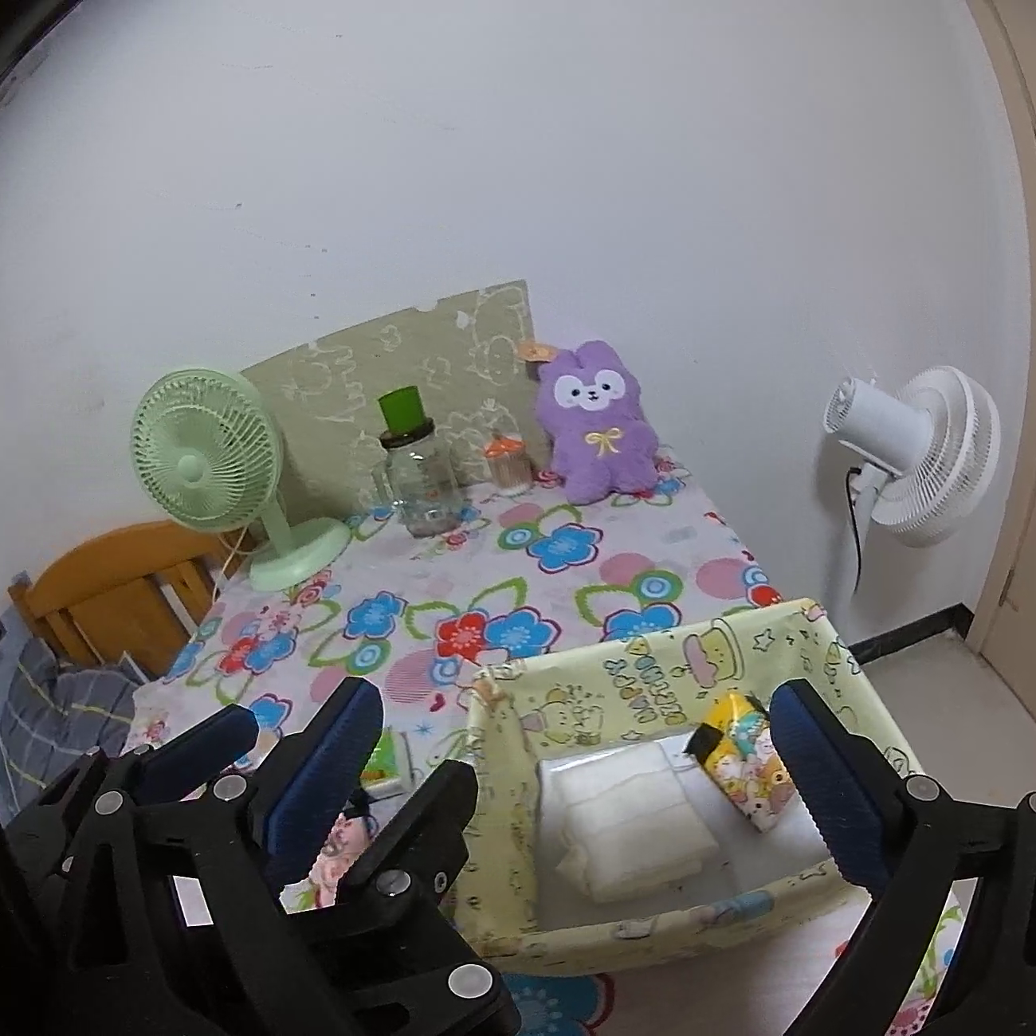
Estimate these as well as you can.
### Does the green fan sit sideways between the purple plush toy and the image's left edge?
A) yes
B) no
A)

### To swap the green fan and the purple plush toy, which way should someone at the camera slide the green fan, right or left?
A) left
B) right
B)

